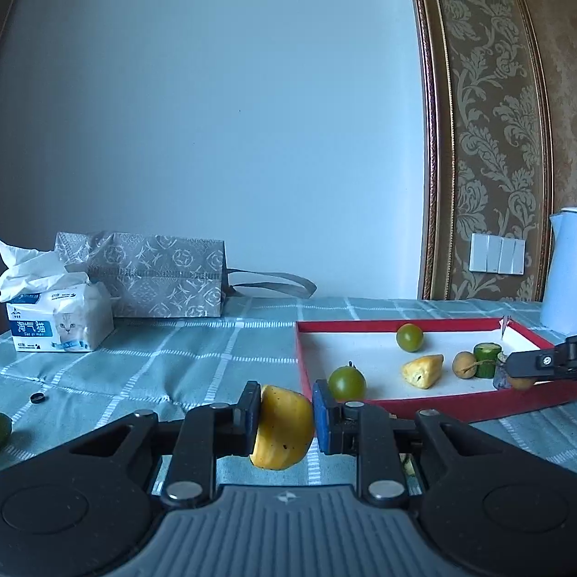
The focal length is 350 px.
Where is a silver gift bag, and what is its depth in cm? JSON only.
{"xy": [152, 275], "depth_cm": 49.7}
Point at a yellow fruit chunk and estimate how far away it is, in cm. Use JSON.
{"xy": [285, 429], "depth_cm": 12.7}
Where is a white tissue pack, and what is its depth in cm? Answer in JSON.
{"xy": [55, 310], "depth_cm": 35.4}
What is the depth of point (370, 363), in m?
0.377
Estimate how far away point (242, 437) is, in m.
0.097
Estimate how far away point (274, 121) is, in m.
0.709
